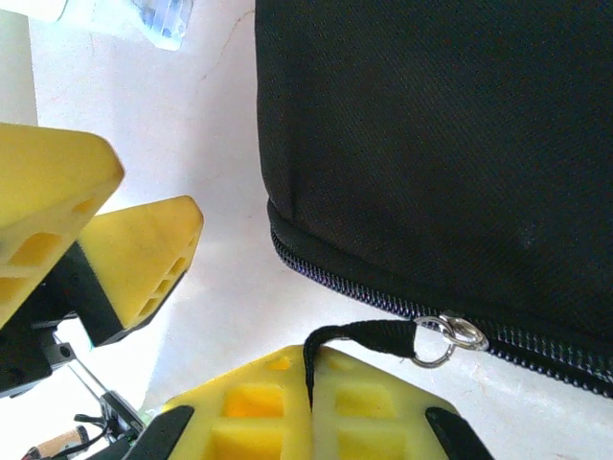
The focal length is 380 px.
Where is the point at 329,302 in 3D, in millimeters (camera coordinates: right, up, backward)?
(15, -44, -229)

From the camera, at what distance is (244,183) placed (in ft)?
0.855

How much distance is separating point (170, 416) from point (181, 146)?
27.2 centimetres

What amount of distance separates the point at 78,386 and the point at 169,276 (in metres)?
0.527

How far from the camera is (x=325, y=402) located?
0.066m

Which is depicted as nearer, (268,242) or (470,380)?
(470,380)

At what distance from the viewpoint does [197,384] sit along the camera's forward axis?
34.3 cm

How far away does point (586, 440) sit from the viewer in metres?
0.153

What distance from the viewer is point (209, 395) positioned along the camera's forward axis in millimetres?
67

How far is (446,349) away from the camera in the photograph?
184 millimetres

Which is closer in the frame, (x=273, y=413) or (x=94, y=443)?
(x=273, y=413)

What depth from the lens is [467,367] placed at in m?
0.180

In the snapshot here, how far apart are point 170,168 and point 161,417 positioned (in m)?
0.283

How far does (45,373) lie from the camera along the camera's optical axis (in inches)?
5.71

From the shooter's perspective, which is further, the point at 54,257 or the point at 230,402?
the point at 54,257

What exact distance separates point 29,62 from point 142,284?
0.507m

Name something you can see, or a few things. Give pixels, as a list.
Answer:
- clear plastic packet (164, 19)
- metal ring (445, 337)
- black zip pull strap (369, 335)

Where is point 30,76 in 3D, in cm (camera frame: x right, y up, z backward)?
(-37.2, 20.8, -50.4)
